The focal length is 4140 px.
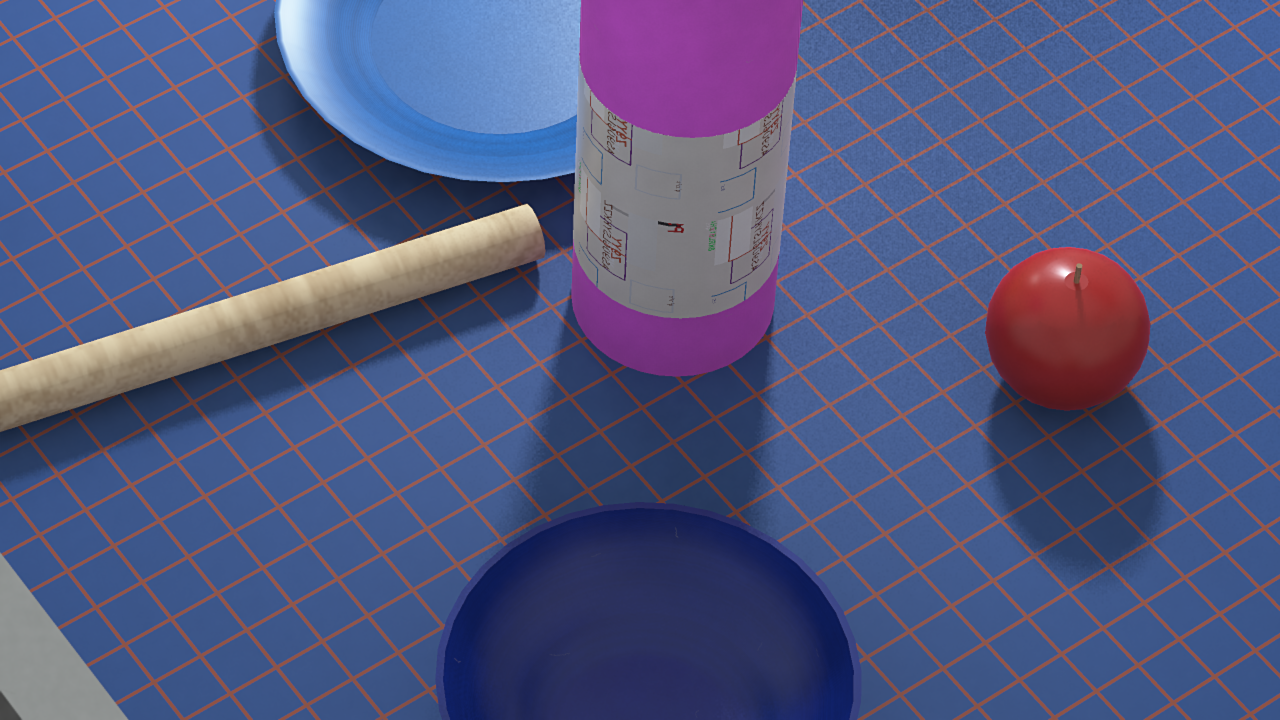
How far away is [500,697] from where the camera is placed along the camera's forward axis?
1643 mm

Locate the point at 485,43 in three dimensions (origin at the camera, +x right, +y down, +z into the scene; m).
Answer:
(-0.070, -0.143, 1.868)

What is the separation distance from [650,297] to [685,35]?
0.536 ft

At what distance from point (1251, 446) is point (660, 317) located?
256 mm

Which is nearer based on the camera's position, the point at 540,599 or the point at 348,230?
the point at 540,599

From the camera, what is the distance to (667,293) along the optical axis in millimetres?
1716

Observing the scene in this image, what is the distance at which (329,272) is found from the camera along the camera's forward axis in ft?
5.763

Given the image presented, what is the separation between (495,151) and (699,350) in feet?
0.474

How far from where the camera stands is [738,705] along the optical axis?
5.428 feet

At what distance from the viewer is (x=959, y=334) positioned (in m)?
1.780

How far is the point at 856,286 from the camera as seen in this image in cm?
179.4

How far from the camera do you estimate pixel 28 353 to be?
1757 mm

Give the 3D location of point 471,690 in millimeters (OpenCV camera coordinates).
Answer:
(-67, 130, 1632)

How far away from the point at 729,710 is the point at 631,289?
18.7 centimetres

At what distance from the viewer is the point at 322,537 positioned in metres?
1.703

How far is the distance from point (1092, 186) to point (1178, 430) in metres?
0.137

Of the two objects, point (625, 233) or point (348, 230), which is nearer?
point (625, 233)

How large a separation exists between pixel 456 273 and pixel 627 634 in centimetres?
19.1

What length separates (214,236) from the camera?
1799 mm

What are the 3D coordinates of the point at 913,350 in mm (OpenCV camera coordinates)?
(117, -4, 1774)

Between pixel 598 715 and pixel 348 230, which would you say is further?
pixel 348 230
